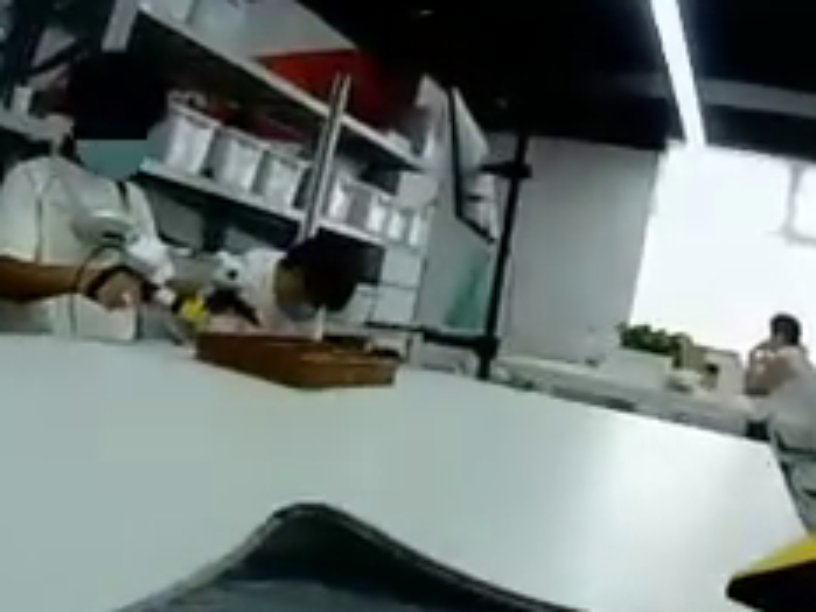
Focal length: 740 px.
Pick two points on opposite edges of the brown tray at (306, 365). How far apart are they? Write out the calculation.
Physical span ≈ 36.6 cm
Edges: (196, 354), (395, 369)
Span in pixels = √((395 - 196)² + (369 - 354)²) = 200 px
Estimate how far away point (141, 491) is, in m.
0.480
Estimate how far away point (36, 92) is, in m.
2.182
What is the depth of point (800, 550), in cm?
21.4
